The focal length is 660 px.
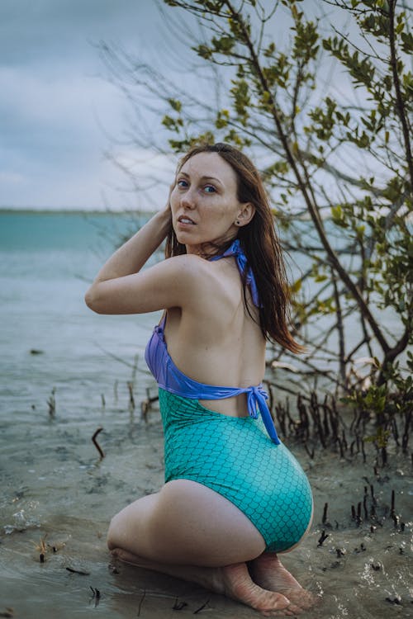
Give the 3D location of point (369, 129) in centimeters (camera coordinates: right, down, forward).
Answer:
(96, -105, 388)

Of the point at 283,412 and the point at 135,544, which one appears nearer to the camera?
the point at 135,544

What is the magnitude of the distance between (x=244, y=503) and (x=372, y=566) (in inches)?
33.2

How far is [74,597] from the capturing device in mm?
2576

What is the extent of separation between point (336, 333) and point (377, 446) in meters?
7.46

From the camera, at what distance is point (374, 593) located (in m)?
2.73

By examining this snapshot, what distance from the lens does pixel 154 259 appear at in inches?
343

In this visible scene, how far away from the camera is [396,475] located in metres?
4.07

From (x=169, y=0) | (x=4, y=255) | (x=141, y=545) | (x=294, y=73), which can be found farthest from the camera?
(x=4, y=255)

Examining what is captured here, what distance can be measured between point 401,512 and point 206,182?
6.80 feet

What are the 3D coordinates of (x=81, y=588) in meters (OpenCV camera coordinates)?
(-0.51, 1.13, 2.68)

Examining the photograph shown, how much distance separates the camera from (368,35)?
373 centimetres

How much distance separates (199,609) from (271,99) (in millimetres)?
3164

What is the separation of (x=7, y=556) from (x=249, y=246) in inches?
69.9

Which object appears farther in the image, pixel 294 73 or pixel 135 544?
pixel 294 73

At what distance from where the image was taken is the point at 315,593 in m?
2.75

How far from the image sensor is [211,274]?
2689mm

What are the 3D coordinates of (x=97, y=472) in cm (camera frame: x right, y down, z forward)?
(-72, 107, 436)

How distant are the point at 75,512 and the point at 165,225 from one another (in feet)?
5.61

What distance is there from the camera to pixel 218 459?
259cm

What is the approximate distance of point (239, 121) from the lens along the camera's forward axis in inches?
190

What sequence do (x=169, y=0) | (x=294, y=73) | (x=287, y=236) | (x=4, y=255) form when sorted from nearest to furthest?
(x=169, y=0) < (x=294, y=73) < (x=287, y=236) < (x=4, y=255)

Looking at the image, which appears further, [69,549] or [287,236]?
[287,236]
